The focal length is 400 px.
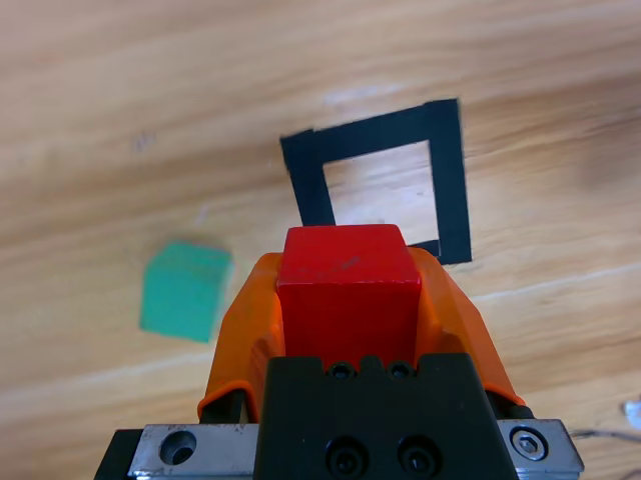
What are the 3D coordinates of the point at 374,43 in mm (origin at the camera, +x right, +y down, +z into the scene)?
(29, -107, 210)

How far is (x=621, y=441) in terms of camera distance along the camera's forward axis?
31.6 centimetres

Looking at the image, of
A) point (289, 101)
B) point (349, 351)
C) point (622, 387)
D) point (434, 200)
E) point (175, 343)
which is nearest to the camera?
point (349, 351)

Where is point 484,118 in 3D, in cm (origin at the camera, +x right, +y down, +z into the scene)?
(9.4, -7.2, 22.5)

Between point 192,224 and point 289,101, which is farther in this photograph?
point 192,224

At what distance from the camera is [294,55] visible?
211 mm

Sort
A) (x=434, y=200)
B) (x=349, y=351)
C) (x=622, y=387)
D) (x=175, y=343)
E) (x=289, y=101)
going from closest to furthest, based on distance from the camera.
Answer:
(x=349, y=351)
(x=289, y=101)
(x=434, y=200)
(x=175, y=343)
(x=622, y=387)

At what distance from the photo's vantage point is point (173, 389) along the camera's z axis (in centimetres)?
28.6

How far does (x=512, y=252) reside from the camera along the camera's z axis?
255 mm

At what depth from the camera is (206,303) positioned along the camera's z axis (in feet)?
0.709

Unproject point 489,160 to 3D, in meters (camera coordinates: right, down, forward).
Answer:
(0.101, -0.049, 0.234)

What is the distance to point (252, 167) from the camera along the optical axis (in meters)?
0.231

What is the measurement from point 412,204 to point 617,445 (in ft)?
0.903

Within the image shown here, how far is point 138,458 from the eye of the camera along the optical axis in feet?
0.240

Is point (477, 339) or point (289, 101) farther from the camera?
point (289, 101)

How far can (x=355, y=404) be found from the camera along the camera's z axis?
2.78 inches

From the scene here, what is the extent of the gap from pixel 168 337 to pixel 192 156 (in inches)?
4.99

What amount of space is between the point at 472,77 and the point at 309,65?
90 mm

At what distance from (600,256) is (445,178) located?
122 millimetres

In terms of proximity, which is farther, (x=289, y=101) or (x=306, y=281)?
(x=289, y=101)

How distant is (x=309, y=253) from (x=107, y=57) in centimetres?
17.2

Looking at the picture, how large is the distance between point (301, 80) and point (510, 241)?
0.163 meters

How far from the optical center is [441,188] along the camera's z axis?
0.783ft
